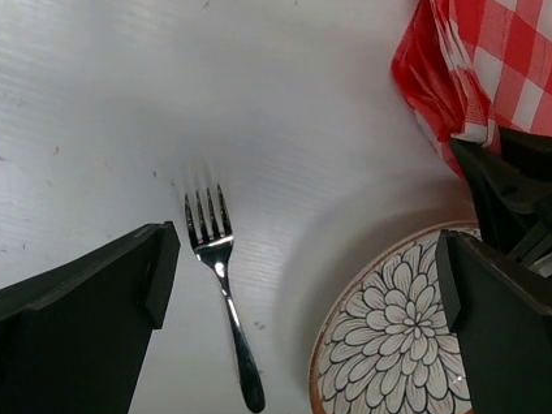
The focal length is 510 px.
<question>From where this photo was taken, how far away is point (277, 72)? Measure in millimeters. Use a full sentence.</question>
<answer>The distance from the camera to point (277, 72) is 295 millimeters.</answer>
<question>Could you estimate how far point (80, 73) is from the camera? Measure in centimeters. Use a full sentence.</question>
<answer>Seen from the camera, point (80, 73) lies at a depth of 26.6 centimeters.</answer>
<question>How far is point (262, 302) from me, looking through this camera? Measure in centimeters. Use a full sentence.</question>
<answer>Point (262, 302) appears at a camera distance of 35.3 centimeters.</answer>
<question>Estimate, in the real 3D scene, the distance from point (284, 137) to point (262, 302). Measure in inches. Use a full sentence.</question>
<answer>Taking depth into account, point (284, 137) and point (262, 302) are 4.6 inches apart.</answer>
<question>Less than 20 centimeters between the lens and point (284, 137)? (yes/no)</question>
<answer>No.</answer>
